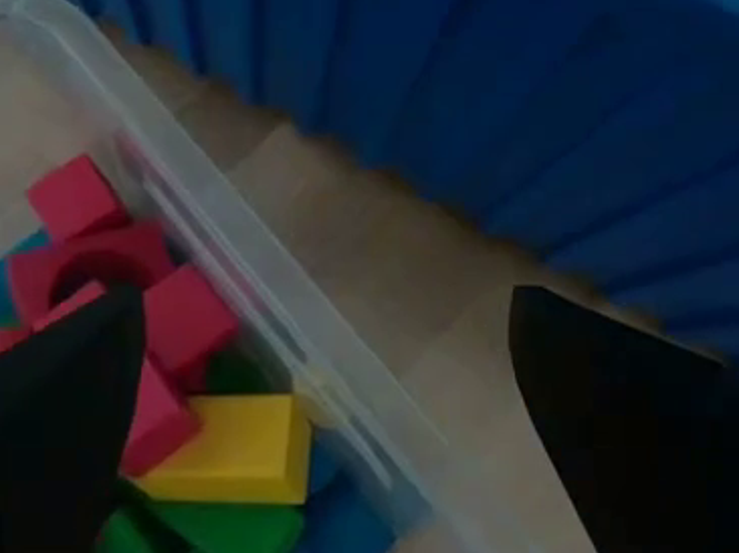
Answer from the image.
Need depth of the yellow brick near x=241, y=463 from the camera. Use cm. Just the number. 22.2
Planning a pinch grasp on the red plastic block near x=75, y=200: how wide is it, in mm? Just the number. 30
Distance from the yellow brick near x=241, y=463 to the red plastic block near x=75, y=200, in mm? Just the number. 121
